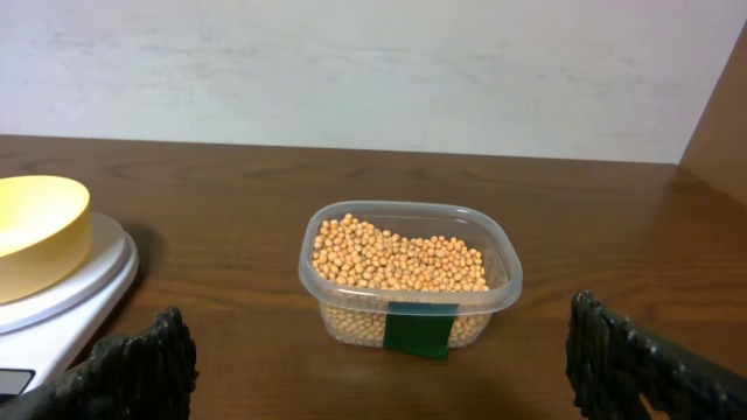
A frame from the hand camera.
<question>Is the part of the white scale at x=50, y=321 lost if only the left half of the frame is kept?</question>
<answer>no</answer>
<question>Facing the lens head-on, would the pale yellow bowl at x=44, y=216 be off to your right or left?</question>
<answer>right</answer>
